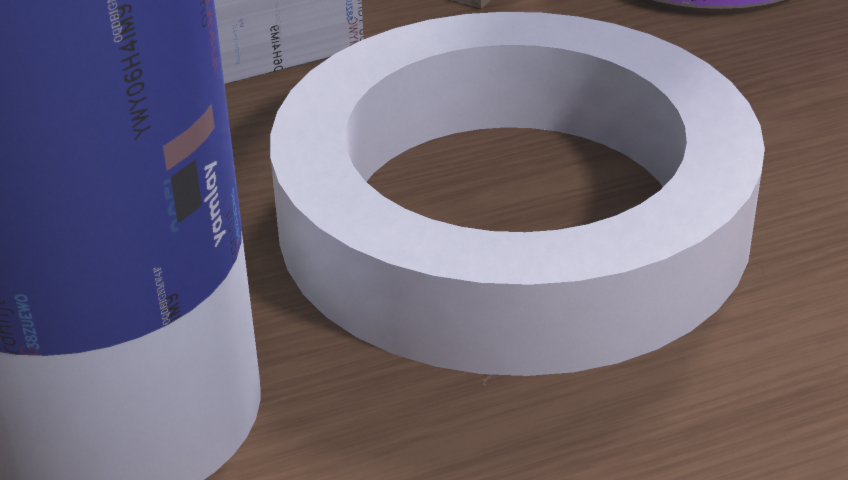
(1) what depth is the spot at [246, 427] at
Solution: 28.1 centimetres
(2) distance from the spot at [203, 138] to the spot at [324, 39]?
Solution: 15.9 centimetres
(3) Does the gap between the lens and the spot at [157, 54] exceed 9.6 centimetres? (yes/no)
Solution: yes
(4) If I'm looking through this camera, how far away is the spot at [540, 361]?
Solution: 29.2 centimetres
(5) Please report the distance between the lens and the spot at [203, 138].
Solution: 23.8 centimetres
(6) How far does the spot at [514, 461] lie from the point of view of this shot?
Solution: 27.5 centimetres
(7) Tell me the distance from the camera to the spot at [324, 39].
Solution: 39.2 centimetres
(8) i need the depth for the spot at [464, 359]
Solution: 29.4 centimetres
